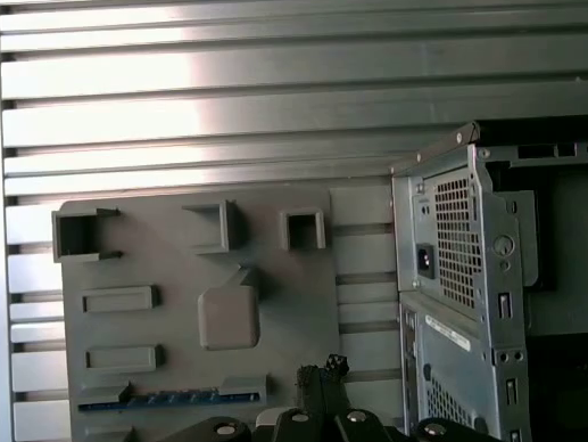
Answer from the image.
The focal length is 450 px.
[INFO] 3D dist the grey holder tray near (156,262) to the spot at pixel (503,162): 26.5 cm.
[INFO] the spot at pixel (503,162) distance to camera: 20.4 cm.
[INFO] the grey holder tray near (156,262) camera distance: 36.0 cm.
